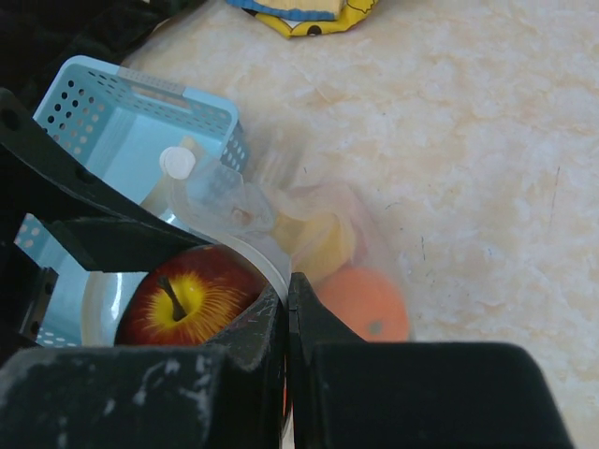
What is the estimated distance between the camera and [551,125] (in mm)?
392

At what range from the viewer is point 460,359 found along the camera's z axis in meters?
0.034

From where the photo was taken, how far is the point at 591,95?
394mm

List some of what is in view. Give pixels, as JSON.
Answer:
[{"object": "yellow fruit", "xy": [314, 238]}, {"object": "orange fruit", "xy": [360, 304]}]

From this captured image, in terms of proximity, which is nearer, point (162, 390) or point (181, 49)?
point (162, 390)

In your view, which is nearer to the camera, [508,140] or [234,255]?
[234,255]

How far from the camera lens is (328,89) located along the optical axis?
17.04 inches

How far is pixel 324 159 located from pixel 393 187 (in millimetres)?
83

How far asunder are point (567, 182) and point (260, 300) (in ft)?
1.316

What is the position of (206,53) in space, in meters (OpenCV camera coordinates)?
(-0.119, -0.222, 0.464)

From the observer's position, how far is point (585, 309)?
34.9 cm

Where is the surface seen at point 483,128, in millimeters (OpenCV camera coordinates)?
(202, -109, 400)

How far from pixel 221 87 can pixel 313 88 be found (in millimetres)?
114

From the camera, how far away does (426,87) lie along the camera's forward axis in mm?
419

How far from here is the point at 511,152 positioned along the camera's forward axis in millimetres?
390

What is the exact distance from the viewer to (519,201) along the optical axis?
0.378 metres

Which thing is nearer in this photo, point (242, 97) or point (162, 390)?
point (162, 390)

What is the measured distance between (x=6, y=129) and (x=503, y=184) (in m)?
0.409
